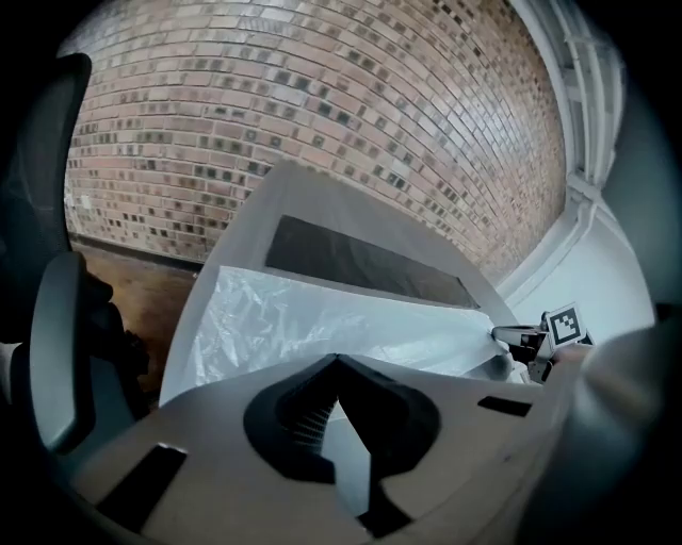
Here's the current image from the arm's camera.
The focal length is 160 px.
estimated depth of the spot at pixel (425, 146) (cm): 50.4
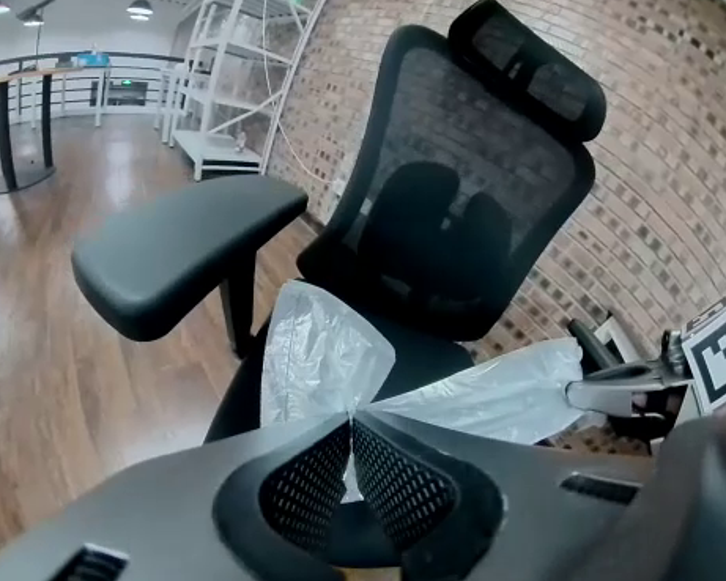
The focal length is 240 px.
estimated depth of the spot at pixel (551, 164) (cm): 35.1
